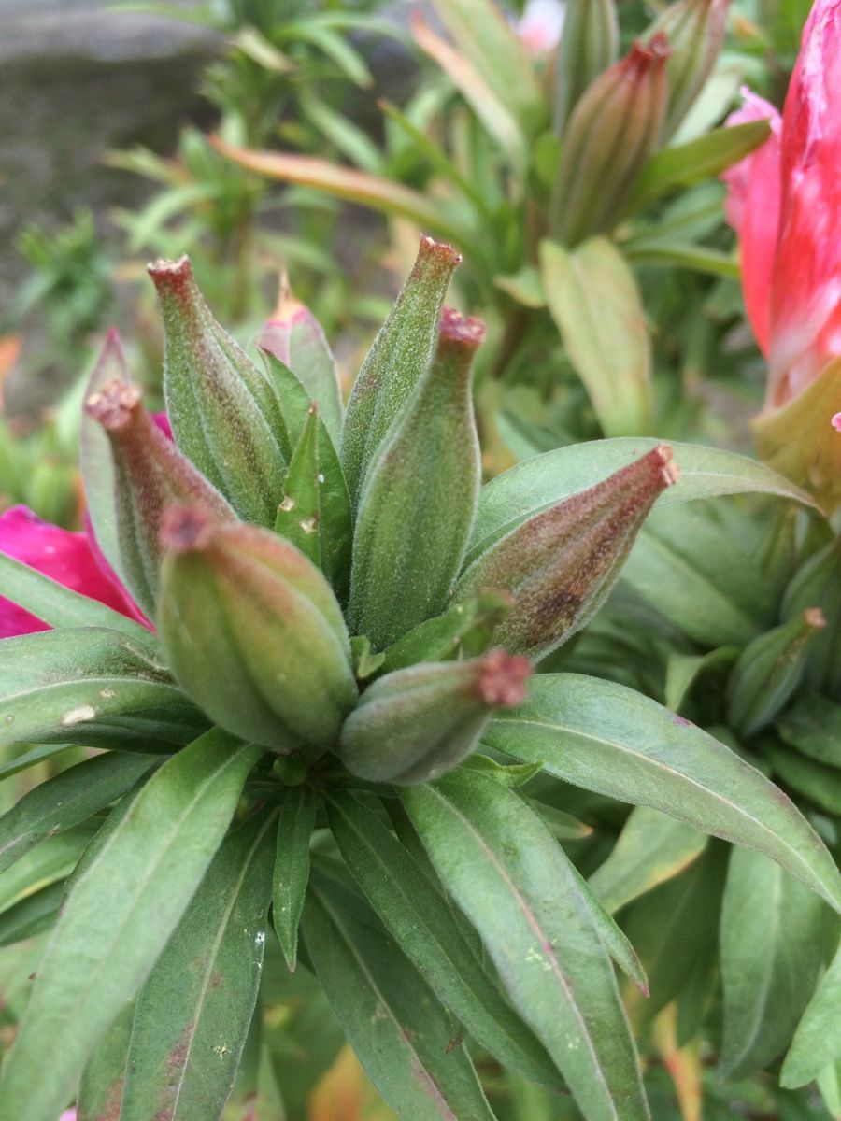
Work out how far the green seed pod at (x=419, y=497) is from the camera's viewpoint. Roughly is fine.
10 cm
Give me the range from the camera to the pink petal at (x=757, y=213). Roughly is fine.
14 cm
